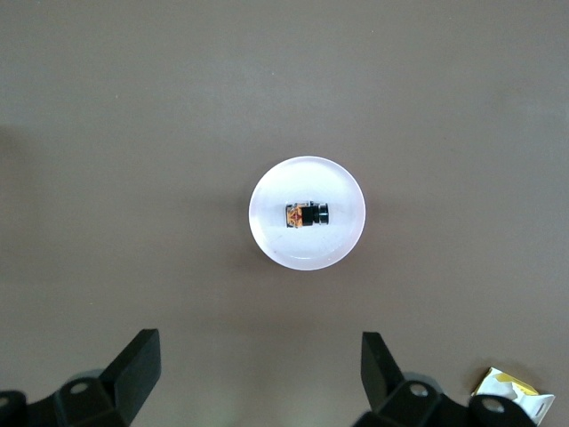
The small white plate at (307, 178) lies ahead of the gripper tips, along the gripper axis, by 397 millimetres.
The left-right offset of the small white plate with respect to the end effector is 47 millimetres to the right.
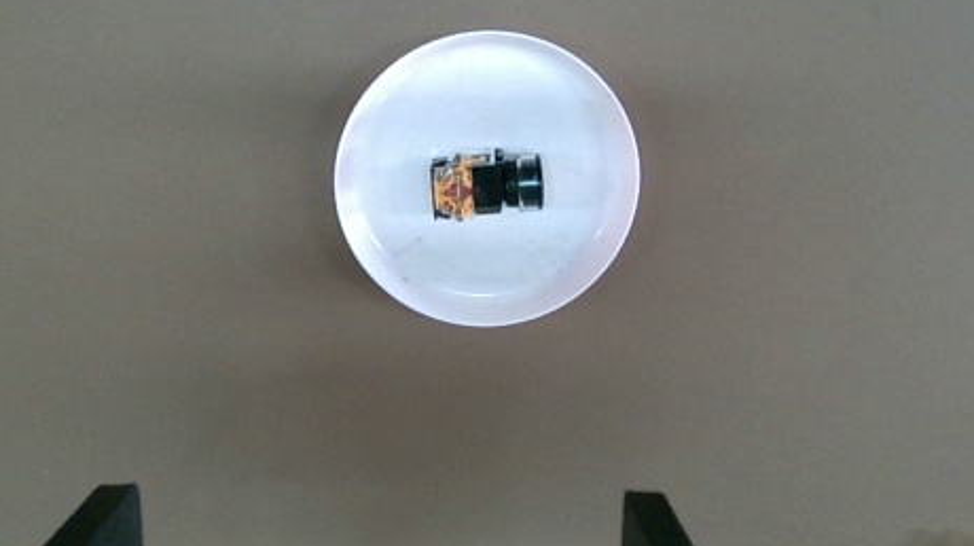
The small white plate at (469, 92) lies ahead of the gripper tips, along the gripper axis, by 345 millimetres.
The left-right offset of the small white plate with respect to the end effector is 29 millimetres to the right.
